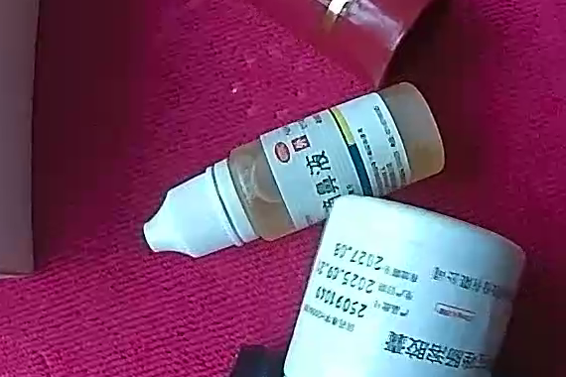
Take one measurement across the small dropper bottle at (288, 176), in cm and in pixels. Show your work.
Actual span: about 1.9 cm
Endpoints: (271, 132), (308, 225)
Apparent span = sqrt((308 - 271)^2 + (225 - 132)^2) = 100 px
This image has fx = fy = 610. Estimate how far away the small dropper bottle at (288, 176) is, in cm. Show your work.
Depth = focal length * actual span / apparent span = 610 * 1.9 / 100 = 11.6 cm
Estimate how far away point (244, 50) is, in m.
0.133
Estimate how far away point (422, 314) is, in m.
0.089
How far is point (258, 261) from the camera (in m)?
0.126
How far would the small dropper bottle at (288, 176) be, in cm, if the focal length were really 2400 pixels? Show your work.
Depth = focal length * actual span / apparent span = 2400 * 1.9 / 100 = 45.6 cm
